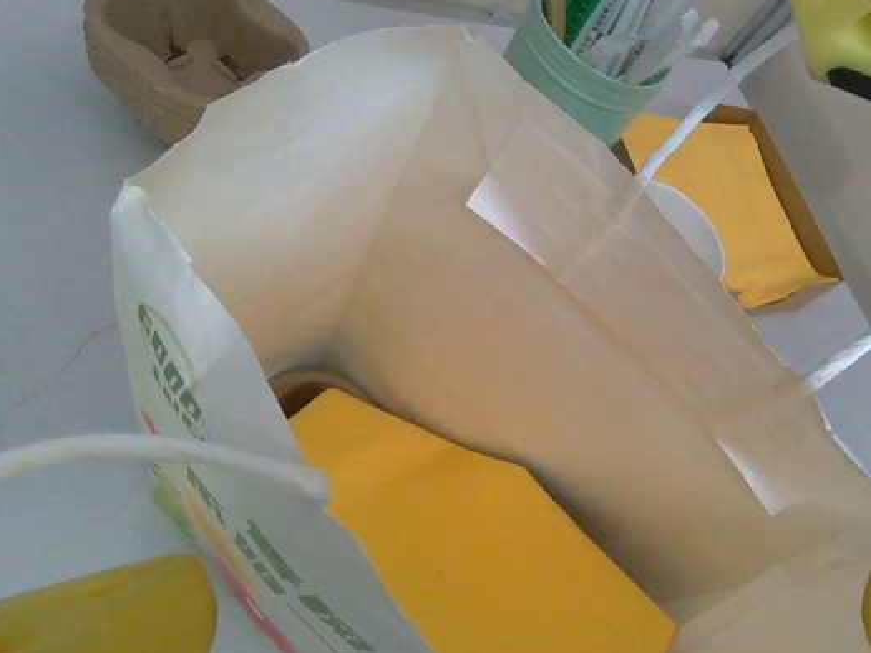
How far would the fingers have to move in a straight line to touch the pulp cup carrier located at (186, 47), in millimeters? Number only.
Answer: 445
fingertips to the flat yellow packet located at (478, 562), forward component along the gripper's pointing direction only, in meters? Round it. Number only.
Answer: 0.14
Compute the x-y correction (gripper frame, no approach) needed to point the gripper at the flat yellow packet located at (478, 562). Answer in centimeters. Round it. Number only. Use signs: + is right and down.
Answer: -2, 13
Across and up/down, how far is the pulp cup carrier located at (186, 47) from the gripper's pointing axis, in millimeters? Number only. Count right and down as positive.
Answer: -221, -64
